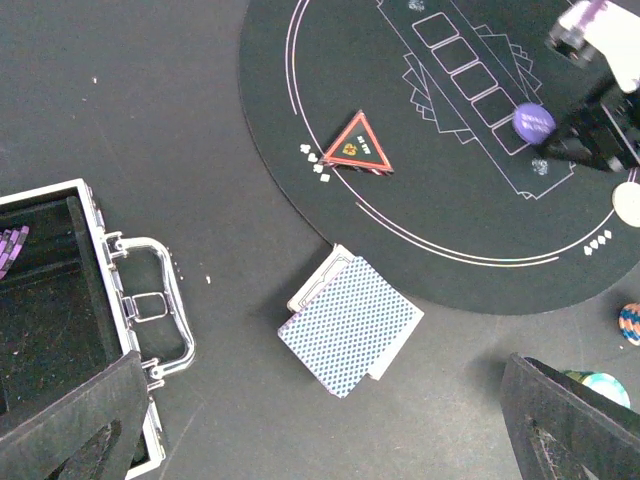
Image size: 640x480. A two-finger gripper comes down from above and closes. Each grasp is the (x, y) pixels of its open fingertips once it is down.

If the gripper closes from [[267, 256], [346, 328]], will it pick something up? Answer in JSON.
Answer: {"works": false, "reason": "finger_hits_object"}

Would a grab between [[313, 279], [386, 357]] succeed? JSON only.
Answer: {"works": true}

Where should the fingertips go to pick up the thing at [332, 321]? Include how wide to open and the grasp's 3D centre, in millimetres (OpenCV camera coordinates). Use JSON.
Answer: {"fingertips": [[304, 285], [381, 366]], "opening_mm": 87, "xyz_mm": [17, 65, 312]}

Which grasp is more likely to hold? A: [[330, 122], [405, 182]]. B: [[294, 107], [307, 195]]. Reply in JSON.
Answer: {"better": "A", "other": "misses"}

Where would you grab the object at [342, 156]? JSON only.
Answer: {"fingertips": [[351, 103], [372, 187]]}

